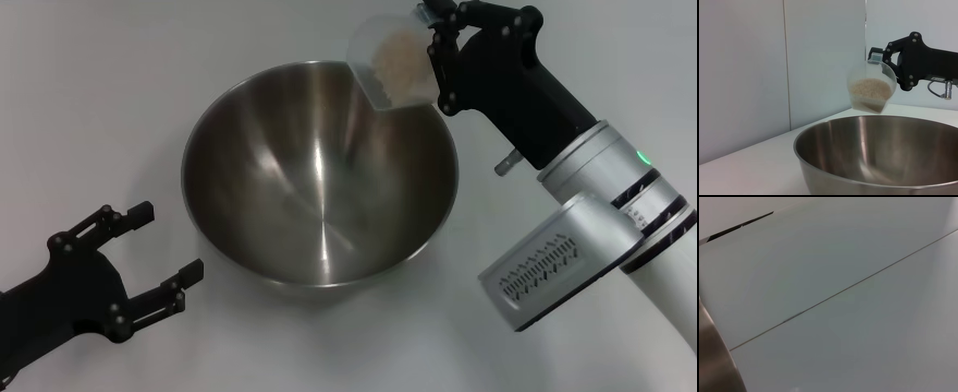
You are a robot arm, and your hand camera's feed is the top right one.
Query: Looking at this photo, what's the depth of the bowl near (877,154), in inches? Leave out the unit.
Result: 13.8
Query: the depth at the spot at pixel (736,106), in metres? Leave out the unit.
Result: 0.521
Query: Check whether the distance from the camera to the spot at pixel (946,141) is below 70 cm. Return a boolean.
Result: True
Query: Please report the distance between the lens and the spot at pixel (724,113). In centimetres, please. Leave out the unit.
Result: 50.2
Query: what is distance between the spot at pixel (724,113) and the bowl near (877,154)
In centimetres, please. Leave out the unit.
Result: 32.0
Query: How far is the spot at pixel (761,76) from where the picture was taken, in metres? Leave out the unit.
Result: 0.561
